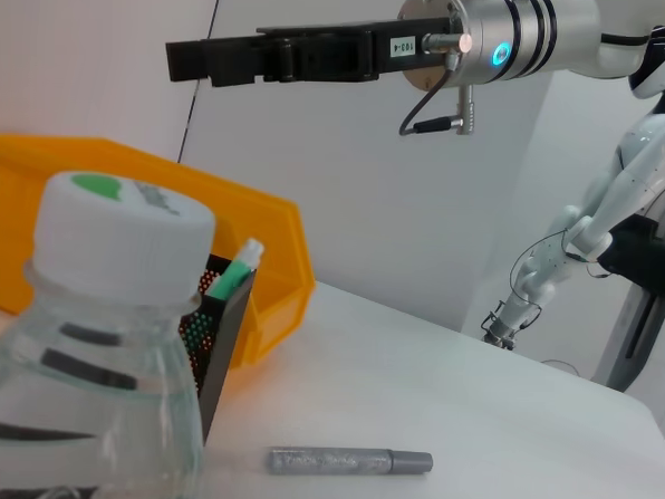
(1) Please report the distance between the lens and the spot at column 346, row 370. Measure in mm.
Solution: around 563 millimeters
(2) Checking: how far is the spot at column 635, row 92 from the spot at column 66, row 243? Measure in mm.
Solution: around 2083 millimeters
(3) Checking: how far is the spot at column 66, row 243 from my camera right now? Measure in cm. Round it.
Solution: around 12 centimeters
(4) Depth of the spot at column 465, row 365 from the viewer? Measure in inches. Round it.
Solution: around 26 inches
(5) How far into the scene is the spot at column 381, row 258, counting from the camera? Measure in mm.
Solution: around 825 millimeters
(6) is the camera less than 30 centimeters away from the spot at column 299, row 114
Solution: no
